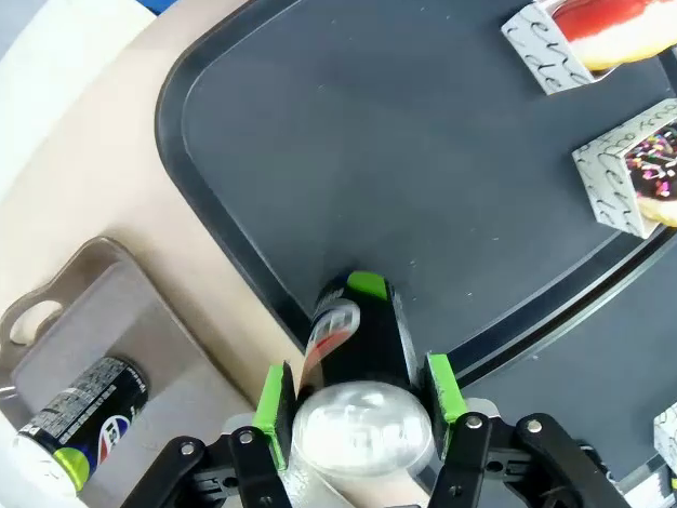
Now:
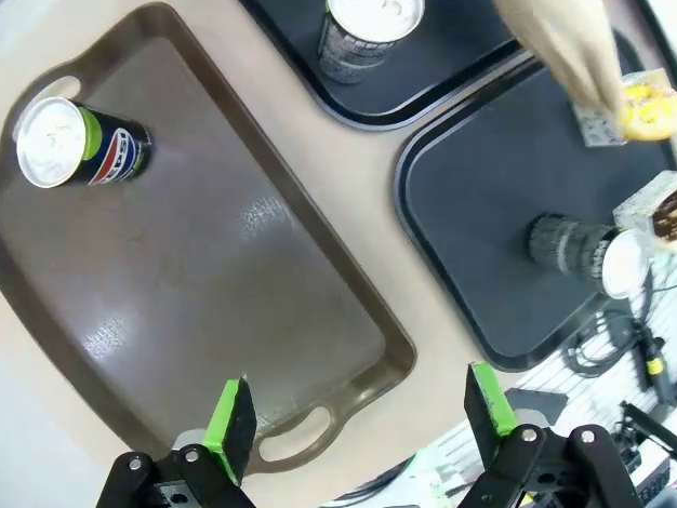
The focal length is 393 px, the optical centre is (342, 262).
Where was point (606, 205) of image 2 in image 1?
[646, 418]
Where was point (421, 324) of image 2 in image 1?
out of view
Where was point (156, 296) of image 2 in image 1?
hidden
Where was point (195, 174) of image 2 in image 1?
[196, 413]
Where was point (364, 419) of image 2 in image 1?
out of view
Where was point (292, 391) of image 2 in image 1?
out of view
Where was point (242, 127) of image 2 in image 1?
[238, 382]
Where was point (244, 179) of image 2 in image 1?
hidden
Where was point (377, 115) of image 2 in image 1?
hidden
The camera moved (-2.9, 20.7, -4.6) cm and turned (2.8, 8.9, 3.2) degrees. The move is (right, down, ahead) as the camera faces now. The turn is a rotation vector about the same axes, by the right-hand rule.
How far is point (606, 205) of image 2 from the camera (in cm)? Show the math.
Match in image 1: (646, 418)
Lens distortion: too large to triangulate
Depth by eye: about 35.0 cm
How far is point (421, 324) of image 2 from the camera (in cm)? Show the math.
Match in image 1: out of view, so can't triangulate
Depth by eye: about 35.4 cm
